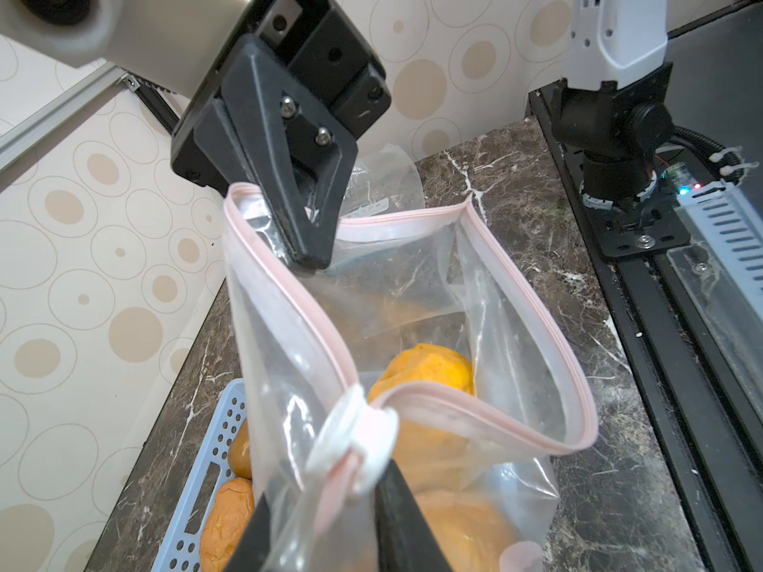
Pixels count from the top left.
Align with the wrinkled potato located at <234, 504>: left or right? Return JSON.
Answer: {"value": "left"}
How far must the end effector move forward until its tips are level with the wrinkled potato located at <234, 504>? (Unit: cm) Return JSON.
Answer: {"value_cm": 15.6}
